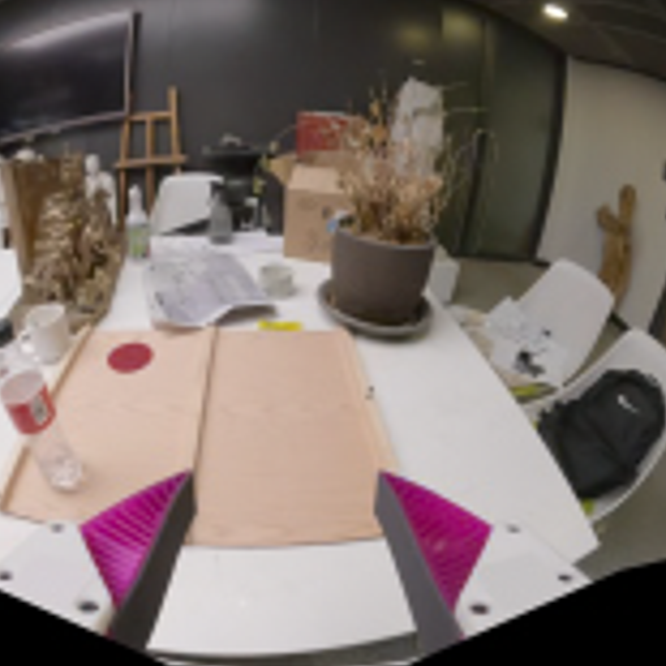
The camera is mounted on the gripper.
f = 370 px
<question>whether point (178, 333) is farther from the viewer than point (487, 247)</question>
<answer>no</answer>
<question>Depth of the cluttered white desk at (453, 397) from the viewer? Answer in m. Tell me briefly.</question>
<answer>The range from the camera to the cluttered white desk at (453, 397) is 0.649 metres.</answer>
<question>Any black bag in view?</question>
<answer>yes</answer>
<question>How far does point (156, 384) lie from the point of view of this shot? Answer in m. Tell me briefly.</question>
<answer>Point (156, 384) has a depth from the camera of 0.578 metres.</answer>
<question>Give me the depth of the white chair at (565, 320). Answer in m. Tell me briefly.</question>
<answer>Relative to the camera, the white chair at (565, 320) sits at a depth of 1.292 metres.</answer>
